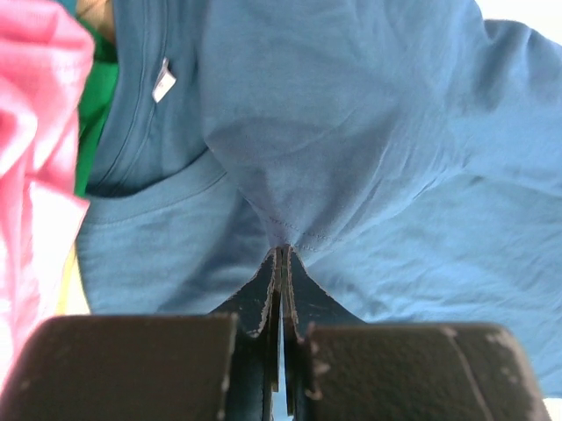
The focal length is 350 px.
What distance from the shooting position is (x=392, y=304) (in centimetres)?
28.3

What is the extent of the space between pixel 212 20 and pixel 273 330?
0.167m

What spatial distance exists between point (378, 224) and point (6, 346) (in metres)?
0.220

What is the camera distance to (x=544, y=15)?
8.89 inches

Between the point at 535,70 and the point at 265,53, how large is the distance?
0.185 m

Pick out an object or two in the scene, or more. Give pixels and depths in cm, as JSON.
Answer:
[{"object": "pink t-shirt", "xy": [35, 148], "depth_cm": 12.6}, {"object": "teal-blue t-shirt", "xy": [369, 123], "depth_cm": 21.1}]

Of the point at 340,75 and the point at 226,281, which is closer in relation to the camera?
the point at 340,75

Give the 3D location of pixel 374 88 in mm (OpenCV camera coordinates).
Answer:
(54, -75, 207)

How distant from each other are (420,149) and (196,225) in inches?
5.93

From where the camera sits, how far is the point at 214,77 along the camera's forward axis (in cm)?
18.5

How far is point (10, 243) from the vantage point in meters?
0.129

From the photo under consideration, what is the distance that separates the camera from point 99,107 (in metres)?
0.164

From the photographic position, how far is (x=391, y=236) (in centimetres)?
25.7

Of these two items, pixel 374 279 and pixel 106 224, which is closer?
pixel 106 224

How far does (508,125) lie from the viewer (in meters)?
0.237

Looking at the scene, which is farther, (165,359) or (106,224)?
(106,224)

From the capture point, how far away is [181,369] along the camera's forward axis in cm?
3.1

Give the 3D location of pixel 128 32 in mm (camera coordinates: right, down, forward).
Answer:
(-78, -89, 169)
